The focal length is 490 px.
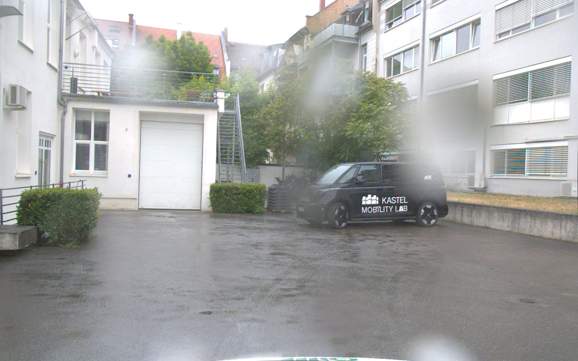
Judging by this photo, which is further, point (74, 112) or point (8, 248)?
point (74, 112)

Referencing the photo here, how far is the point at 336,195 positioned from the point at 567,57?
11.6 m

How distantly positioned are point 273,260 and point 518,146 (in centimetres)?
1680

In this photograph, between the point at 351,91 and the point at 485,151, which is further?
the point at 351,91

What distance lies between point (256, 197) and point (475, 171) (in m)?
11.2

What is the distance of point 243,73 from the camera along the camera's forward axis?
1278 inches

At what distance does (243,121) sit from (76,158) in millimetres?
13191

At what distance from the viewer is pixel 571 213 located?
1196 cm

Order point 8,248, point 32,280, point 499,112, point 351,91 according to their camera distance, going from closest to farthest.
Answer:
1. point 8,248
2. point 32,280
3. point 499,112
4. point 351,91

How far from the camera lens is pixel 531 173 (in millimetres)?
20363

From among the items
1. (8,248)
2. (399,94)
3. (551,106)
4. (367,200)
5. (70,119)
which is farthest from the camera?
(399,94)

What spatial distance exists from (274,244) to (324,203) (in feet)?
13.6

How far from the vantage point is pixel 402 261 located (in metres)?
8.50

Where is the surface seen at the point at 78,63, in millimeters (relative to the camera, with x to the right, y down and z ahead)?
(-9288, -4706, 21000)

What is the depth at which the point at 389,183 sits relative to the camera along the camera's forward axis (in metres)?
14.4

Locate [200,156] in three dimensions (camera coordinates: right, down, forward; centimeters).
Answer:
(-379, -80, 1971)

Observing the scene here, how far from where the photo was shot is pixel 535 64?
20153 mm

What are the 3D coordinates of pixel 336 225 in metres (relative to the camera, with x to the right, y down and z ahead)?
(1.20, 1.29, 13.80)

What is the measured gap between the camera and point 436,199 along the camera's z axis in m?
15.1

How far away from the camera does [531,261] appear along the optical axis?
896 centimetres

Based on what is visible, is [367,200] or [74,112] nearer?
[367,200]

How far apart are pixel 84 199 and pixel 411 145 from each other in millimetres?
22939

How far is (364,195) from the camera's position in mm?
13966
